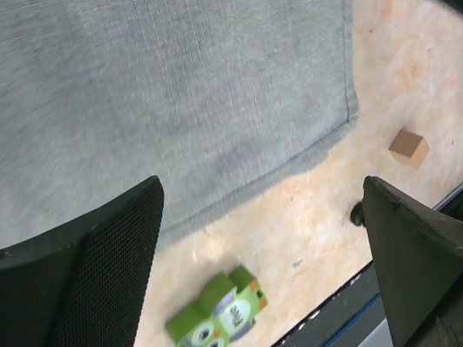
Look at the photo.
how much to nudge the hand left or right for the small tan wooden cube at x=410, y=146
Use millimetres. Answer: Close to 140 mm to the right.
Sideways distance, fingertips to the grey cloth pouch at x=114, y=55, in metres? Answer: Roughly 0.072 m to the left.
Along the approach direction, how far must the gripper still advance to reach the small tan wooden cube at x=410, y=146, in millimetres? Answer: Still 144 mm.
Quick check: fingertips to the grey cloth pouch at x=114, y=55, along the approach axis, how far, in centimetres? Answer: 6.5 cm from the fingertips.
